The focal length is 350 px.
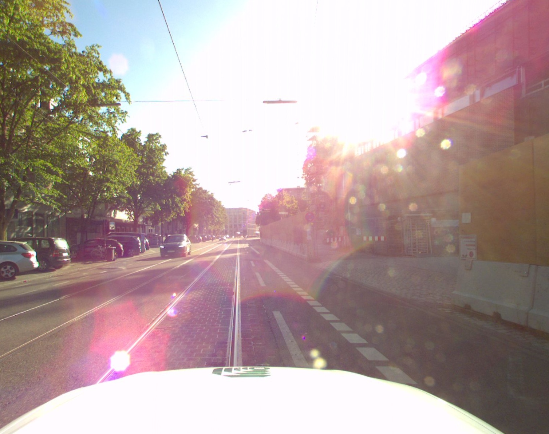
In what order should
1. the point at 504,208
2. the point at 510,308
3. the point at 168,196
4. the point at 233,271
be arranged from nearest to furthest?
1. the point at 510,308
2. the point at 504,208
3. the point at 233,271
4. the point at 168,196

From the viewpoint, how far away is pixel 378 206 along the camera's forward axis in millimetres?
49307

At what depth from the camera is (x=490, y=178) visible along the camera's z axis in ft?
23.8

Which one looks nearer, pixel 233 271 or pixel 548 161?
pixel 548 161

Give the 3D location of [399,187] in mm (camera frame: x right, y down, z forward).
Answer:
(14570, -3397, 44250)

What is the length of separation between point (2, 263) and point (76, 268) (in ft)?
14.7

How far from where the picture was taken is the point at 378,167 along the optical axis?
1919 inches

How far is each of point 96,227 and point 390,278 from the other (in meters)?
34.3

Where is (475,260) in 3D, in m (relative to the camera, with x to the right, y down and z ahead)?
(3.97, 0.89, 7.56)

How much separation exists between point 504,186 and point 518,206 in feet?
1.54

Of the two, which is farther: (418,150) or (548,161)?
(418,150)

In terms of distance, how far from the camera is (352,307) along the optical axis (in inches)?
296

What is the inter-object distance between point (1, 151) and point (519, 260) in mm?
17676

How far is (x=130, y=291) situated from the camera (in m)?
9.07

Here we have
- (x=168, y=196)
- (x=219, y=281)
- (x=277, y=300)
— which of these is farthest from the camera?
(x=168, y=196)

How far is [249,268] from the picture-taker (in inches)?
622

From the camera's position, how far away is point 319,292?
945 centimetres

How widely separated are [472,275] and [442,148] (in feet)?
110

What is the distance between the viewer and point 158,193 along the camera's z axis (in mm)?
31506

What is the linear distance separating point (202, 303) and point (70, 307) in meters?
2.81

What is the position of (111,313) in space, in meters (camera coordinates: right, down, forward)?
(-3.13, 1.82, 6.35)

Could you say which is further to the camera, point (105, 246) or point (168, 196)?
point (168, 196)

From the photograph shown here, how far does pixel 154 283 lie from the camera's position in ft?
35.3
